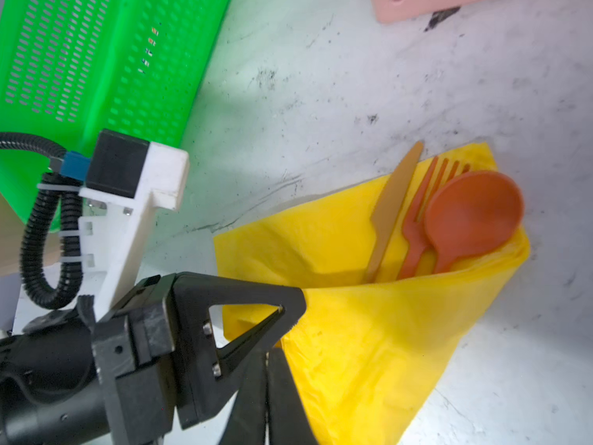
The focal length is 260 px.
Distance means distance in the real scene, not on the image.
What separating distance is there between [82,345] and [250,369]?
0.311 feet

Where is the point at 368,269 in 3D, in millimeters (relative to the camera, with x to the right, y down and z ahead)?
(44, 27, 175)

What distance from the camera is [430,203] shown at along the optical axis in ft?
0.505

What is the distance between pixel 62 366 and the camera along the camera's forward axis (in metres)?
0.109

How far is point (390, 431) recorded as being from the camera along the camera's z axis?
0.157m

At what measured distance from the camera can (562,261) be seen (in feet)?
0.477

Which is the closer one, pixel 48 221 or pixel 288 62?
pixel 48 221

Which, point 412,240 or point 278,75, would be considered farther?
point 278,75

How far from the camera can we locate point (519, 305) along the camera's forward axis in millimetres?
150

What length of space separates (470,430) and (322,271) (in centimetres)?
10.6

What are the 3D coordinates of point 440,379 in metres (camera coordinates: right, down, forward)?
(0.078, 0.081, 0.161)

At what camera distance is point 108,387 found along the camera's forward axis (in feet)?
0.305

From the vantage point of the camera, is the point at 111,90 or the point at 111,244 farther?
the point at 111,90

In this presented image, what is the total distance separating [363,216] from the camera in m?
0.180

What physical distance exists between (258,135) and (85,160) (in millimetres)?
128

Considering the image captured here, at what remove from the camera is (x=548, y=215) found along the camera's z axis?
14.8 cm

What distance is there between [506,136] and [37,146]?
264mm

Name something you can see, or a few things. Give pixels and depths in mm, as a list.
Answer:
- orange spoon (474, 211): 150 mm
- orange fork (417, 227): 164 mm
- tan knife (393, 203): 172 mm
